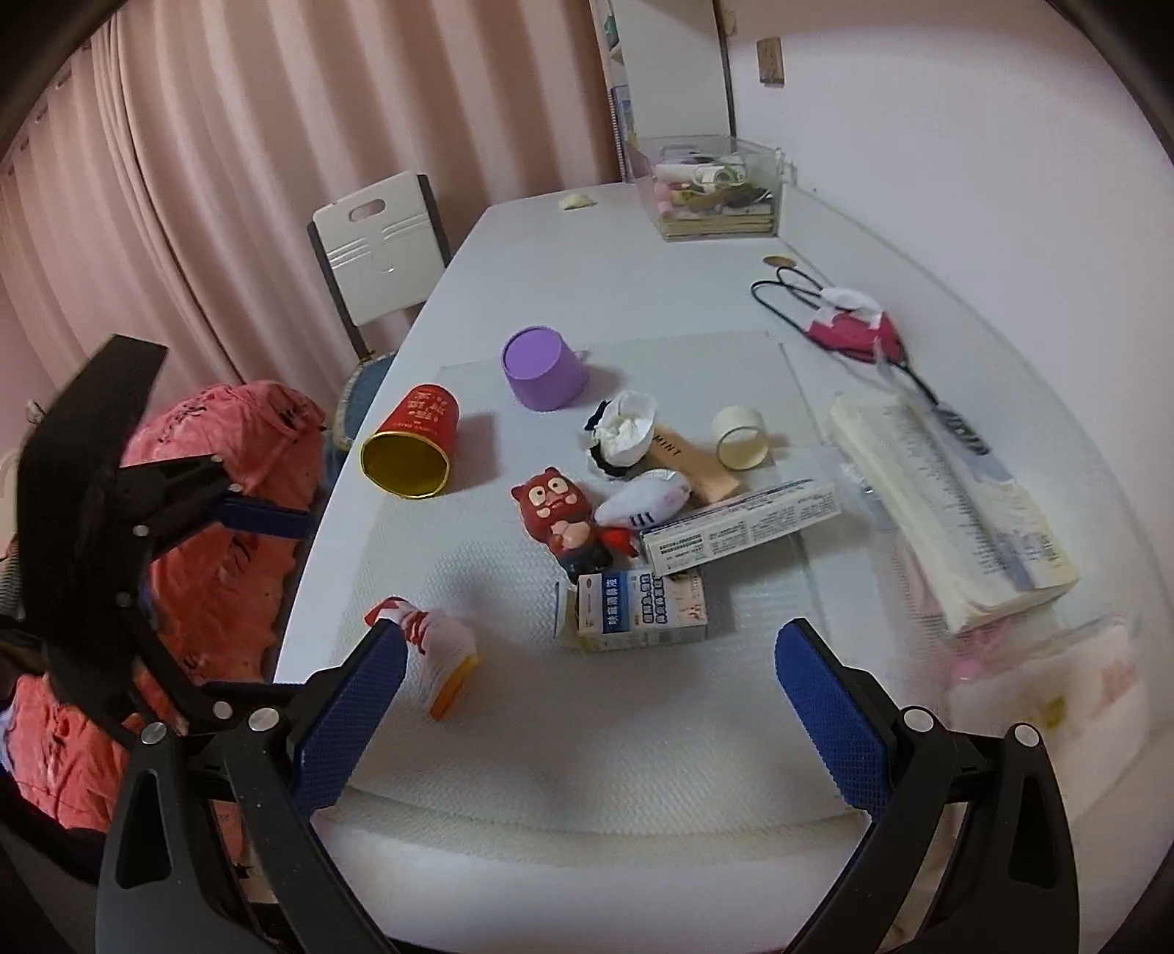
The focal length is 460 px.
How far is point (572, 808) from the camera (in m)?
0.19
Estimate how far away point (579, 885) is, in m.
0.16
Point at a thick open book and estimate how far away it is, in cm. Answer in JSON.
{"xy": [946, 506], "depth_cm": 21.3}
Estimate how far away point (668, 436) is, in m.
0.32
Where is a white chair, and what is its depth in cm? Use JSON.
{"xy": [377, 242], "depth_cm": 98.7}
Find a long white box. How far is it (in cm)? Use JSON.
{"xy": [740, 524], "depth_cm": 22.7}
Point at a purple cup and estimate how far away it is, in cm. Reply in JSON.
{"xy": [543, 366], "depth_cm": 34.8}
